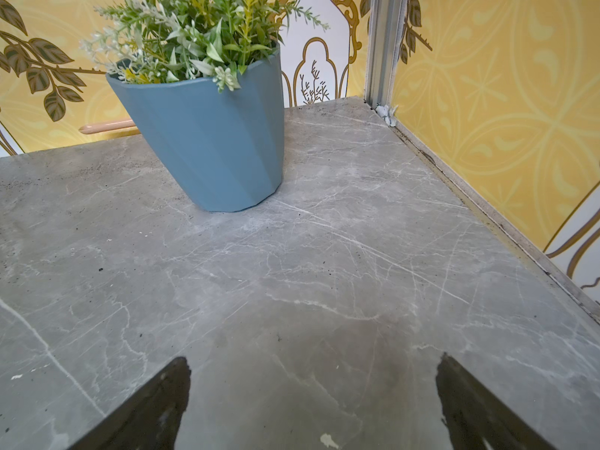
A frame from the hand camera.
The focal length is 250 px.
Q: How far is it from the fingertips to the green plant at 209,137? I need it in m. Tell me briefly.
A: About 0.174 m straight-line.
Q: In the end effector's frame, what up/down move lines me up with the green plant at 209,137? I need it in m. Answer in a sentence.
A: The gripper should go 0.058 m up.
